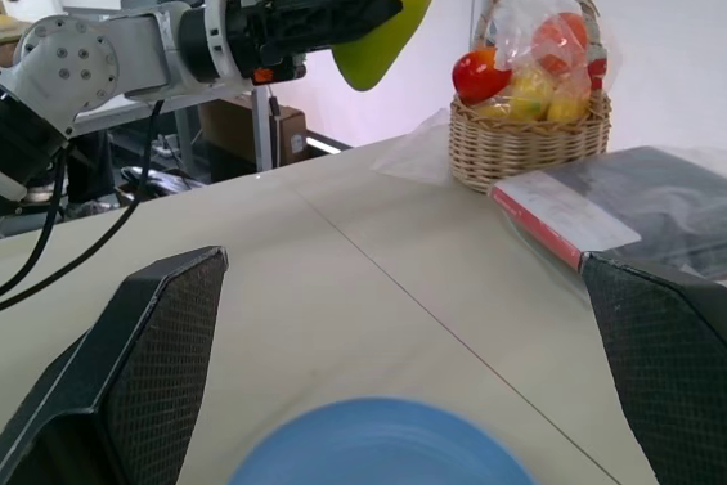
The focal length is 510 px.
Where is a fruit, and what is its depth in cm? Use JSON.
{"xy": [478, 79], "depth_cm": 63.2}
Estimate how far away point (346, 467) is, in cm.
32.9
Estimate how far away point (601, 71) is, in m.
0.592
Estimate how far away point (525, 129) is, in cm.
60.9
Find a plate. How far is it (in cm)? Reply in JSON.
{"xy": [377, 471], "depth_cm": 32.5}
